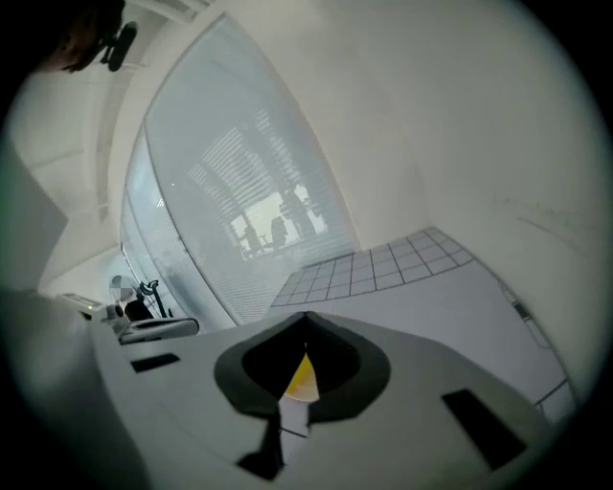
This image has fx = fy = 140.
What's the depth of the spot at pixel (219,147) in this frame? approx. 53.5 cm
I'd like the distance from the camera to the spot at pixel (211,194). approx. 64.7 cm
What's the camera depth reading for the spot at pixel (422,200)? approx. 38.9 cm
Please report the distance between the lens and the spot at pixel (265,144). approx. 48.3 cm
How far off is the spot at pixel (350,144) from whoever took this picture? approx. 39.8 cm
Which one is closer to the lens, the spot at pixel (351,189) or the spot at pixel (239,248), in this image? the spot at pixel (351,189)
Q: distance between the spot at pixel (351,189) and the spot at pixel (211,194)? approx. 66.8 cm
